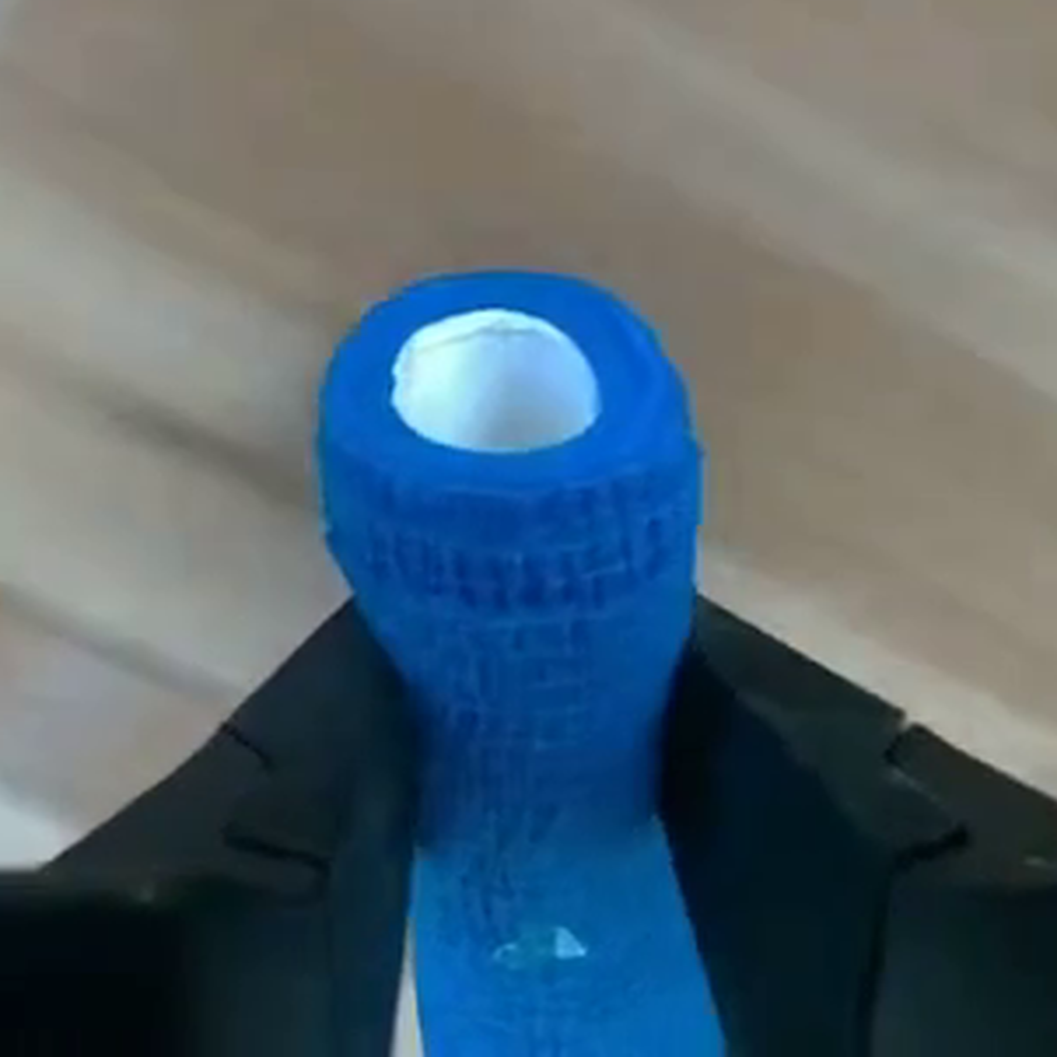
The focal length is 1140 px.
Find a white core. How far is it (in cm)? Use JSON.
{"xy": [491, 379], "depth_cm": 8.8}
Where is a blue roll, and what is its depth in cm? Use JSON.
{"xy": [502, 530], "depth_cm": 7.8}
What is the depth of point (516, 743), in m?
0.09
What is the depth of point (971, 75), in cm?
9.3
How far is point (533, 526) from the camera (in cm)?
7.7
